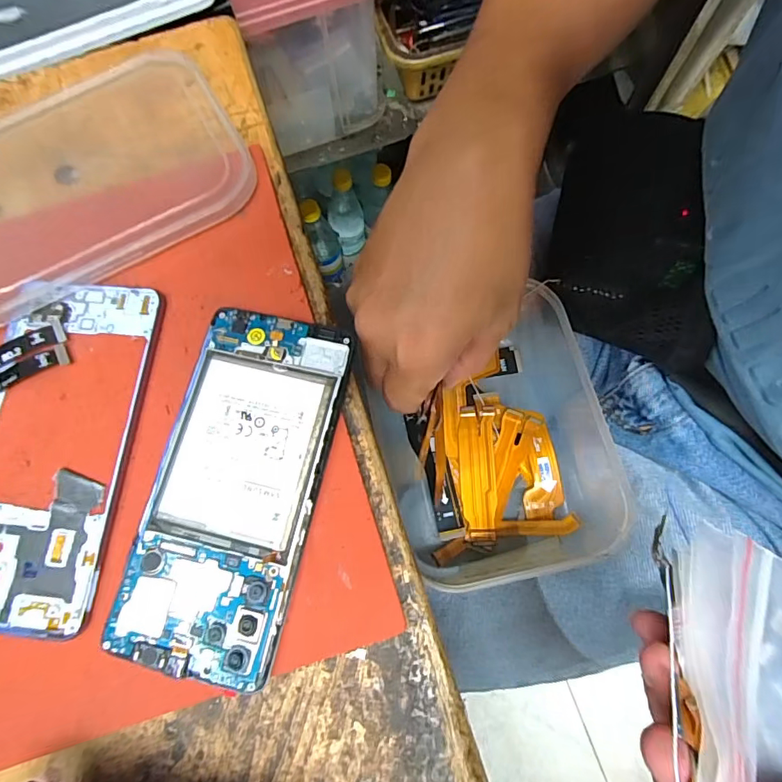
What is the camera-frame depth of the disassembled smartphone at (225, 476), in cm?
20.7
